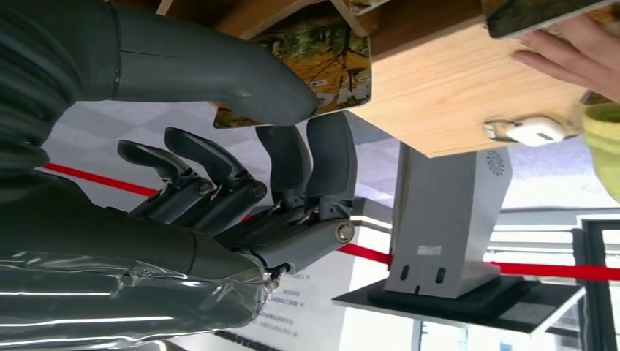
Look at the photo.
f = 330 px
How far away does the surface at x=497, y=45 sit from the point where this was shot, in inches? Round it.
Approximately 12 in.
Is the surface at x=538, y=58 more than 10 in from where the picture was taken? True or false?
true
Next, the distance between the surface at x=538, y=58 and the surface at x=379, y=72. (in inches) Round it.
6 in
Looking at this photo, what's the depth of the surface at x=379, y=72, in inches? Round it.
Depth: 14 in.
